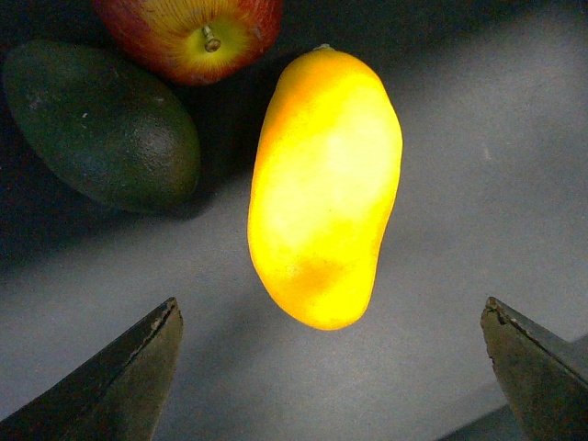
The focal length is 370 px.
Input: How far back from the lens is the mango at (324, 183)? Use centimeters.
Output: 14 cm
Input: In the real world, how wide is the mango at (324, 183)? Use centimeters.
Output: 6 cm
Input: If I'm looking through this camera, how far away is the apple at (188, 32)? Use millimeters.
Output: 140 mm
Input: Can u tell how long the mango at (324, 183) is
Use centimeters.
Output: 11 cm
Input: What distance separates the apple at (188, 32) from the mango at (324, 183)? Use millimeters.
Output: 78 mm
